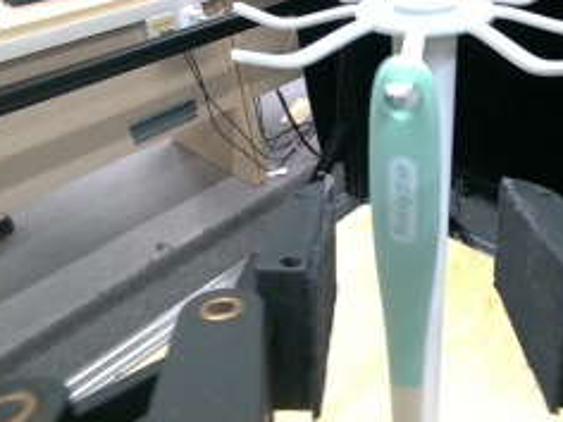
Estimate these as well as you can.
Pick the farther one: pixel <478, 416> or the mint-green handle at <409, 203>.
Probably pixel <478, 416>.
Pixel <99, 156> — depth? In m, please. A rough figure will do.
It's about 1.55 meters away.
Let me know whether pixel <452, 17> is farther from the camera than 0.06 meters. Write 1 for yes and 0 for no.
1
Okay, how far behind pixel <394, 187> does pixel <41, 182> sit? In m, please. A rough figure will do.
By about 1.35 meters.
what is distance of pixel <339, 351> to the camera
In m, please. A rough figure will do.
Looks like 0.56 meters.
